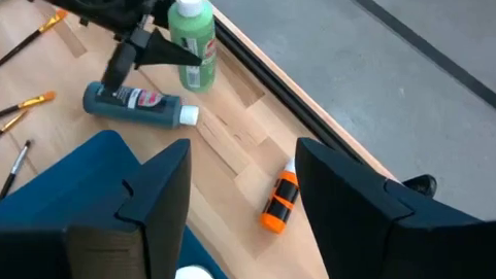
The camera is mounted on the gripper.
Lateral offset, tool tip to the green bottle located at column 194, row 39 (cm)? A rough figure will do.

4 centimeters to the left

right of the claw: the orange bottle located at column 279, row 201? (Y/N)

Y

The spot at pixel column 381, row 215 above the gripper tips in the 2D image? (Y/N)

N

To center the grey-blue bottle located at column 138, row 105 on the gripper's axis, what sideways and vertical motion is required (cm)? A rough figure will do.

13 centimeters to the left / 12 centimeters down

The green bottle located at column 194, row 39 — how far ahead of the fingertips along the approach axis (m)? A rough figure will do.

0.29 meters

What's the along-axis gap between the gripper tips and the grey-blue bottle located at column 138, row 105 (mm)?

350 millimeters

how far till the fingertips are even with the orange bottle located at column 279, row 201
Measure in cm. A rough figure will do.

26 centimeters

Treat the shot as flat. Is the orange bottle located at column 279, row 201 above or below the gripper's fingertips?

below

